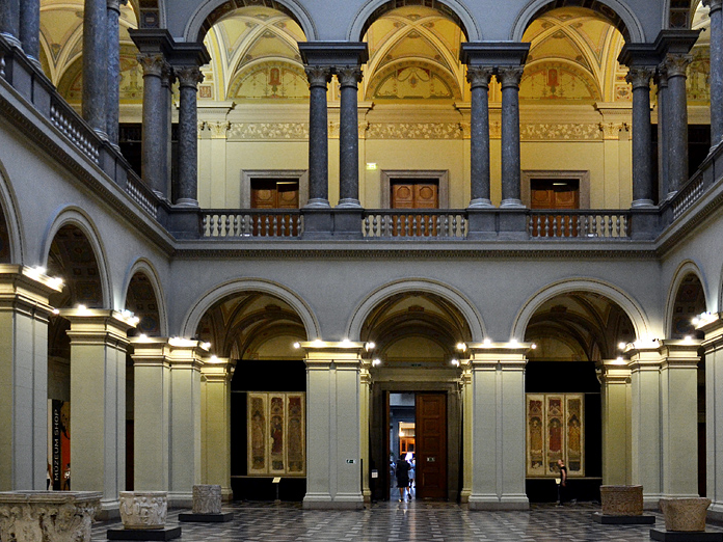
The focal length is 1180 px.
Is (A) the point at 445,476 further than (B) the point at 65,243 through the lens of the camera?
Yes

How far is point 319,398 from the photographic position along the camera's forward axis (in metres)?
24.2

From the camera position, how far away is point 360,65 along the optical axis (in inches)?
1009

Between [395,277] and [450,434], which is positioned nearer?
[395,277]

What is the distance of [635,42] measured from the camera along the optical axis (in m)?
24.8

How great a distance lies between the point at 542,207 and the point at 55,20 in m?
12.9

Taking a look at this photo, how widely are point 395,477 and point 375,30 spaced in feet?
44.0

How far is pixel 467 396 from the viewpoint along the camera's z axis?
94.9 ft

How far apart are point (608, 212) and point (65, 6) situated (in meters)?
13.5

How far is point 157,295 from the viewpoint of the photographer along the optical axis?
23.6m

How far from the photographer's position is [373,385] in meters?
32.4

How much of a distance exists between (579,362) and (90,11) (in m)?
16.8

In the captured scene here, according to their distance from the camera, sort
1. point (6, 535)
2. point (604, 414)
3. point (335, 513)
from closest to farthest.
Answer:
point (6, 535) → point (335, 513) → point (604, 414)

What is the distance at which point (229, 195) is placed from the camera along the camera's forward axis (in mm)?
30089

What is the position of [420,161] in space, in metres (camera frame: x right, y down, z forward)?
(1.49, -2.79, 29.92)

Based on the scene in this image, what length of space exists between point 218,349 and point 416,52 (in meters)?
9.01

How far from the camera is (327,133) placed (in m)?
27.0

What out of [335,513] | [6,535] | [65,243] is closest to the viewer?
[6,535]

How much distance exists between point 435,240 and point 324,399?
3.98 m

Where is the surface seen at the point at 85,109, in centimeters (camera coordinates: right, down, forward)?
(-458, -269, 1974)

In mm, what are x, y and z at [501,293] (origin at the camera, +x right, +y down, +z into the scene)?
(2892, 463, 24301)

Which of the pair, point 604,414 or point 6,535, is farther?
point 604,414

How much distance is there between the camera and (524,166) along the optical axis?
2988 cm
